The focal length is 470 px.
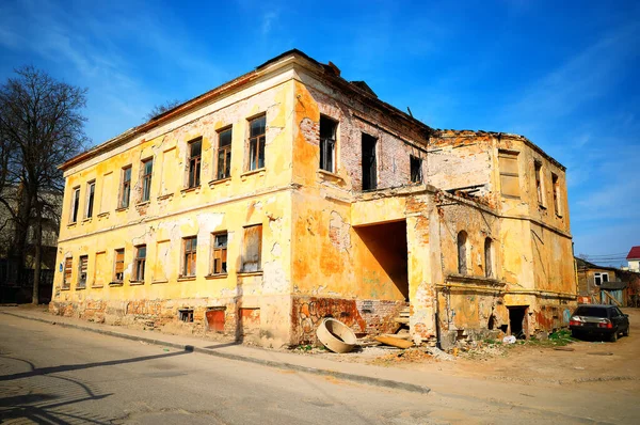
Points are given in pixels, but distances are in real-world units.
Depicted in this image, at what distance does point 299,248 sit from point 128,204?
10.9 m

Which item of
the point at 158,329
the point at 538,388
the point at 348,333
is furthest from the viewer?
the point at 158,329

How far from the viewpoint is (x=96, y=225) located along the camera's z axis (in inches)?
890

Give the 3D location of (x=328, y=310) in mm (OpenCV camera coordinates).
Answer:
(242, 2955, 14141)

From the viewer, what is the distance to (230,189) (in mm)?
15977

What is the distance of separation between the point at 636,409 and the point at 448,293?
6.97 m

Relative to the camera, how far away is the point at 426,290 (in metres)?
13.4

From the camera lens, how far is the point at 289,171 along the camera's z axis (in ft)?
46.1

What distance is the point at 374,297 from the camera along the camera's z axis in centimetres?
1589

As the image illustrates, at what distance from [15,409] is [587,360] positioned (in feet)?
44.9

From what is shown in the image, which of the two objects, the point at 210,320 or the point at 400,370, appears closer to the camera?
the point at 400,370

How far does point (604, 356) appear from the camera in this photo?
14094mm

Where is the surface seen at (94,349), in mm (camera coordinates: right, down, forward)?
(-5607, 3407, 11609)

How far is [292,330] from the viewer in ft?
42.7

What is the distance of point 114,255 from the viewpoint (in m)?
20.8

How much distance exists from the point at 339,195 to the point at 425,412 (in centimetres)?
967

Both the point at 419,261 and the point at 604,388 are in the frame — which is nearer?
the point at 604,388

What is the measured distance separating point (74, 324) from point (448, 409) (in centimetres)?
1682

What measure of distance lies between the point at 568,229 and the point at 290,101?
15.8 meters

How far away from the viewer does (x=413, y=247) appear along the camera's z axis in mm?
13898

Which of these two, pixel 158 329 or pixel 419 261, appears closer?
pixel 419 261

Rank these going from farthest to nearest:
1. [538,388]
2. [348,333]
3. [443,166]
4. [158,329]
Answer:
[443,166] > [158,329] > [348,333] > [538,388]

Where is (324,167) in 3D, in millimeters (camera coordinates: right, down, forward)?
(159, -1504, 15500)
